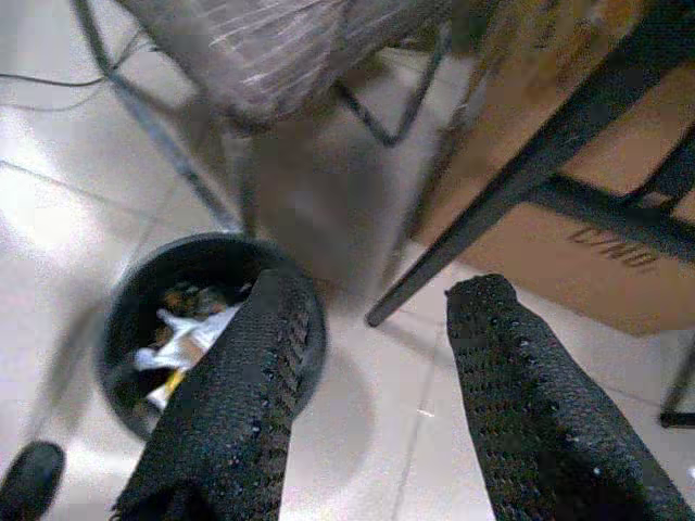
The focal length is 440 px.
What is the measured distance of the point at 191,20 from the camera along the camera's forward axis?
1.201ft

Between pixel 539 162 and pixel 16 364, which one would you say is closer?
pixel 539 162

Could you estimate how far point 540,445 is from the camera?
2.31 inches

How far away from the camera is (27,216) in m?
0.695

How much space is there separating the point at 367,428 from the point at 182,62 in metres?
0.555

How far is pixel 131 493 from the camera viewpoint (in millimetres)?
50

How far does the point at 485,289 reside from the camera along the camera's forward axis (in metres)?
0.090

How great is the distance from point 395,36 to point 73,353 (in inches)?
23.68

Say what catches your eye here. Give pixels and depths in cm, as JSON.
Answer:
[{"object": "tiled floor", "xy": [369, 435], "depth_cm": 67.9}]

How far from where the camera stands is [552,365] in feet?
0.212

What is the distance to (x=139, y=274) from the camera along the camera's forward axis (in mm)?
496

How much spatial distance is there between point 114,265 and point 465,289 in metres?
0.709

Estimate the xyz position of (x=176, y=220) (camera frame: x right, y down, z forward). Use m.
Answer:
(-0.282, -0.055, 0.735)

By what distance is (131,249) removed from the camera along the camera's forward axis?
2.311 ft

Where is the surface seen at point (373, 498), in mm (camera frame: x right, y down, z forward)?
(39, 362, 652)

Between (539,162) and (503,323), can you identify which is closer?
(503,323)

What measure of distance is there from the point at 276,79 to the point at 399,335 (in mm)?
488

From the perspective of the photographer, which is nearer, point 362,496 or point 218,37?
point 218,37
